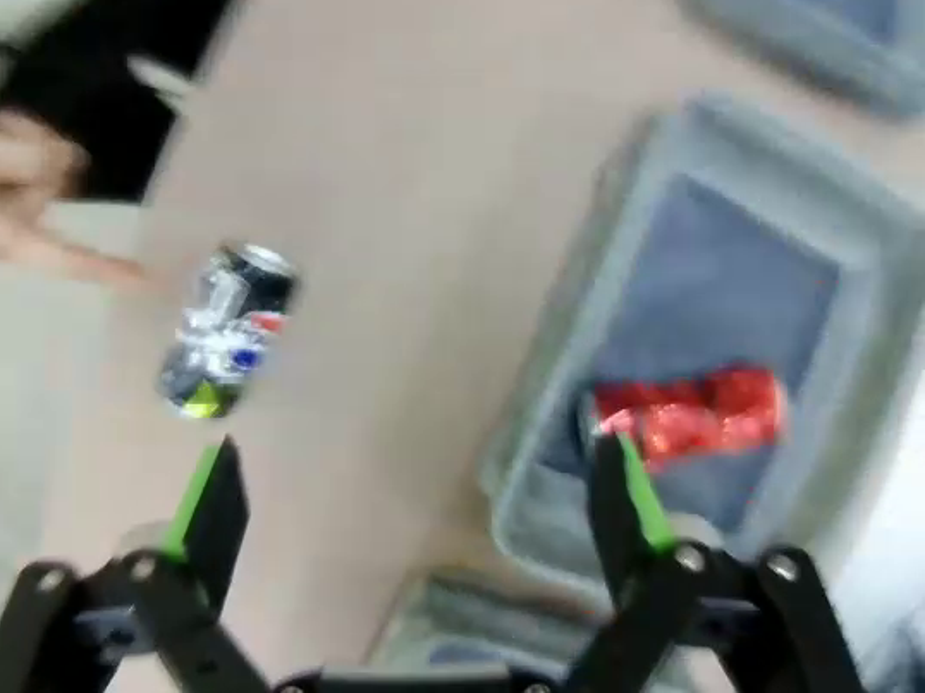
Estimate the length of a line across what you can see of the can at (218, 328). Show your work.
True size ~ 6.0 cm
Edges: (184, 310), (265, 352)
Size in pixels = sqrt((265 - 184)**2 + (352 - 310)**2) = 91 px
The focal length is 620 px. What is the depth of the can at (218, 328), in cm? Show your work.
Distance = focal length * true size / size in pixels = 620 * 6.0 / 91 = 40.9 cm
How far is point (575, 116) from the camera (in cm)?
38.1
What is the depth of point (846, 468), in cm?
30.7
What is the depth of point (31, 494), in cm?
143.6
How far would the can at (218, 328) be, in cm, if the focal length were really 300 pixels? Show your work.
Distance = focal length * true size / size in pixels = 300 * 6.0 / 91 = 19.8 cm
